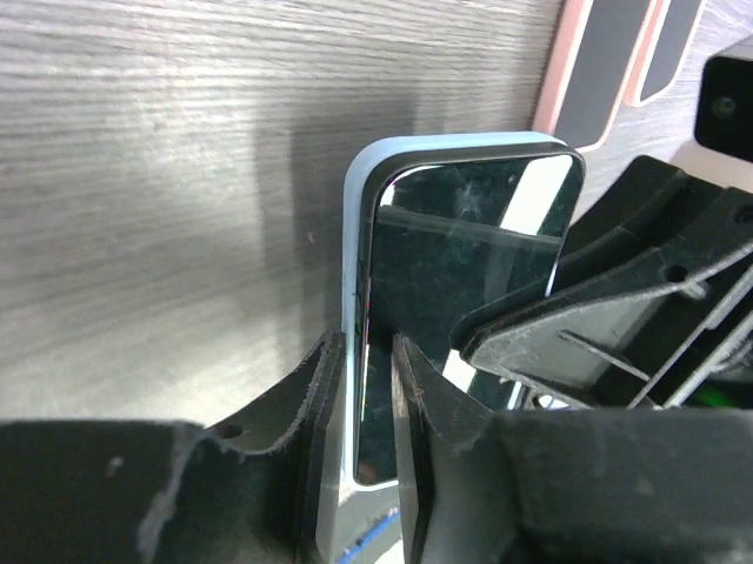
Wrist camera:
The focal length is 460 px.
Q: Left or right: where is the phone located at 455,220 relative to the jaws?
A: Right.
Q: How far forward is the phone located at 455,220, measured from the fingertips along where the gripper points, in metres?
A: 0.020 m.
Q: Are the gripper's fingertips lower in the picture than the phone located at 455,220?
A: Yes.
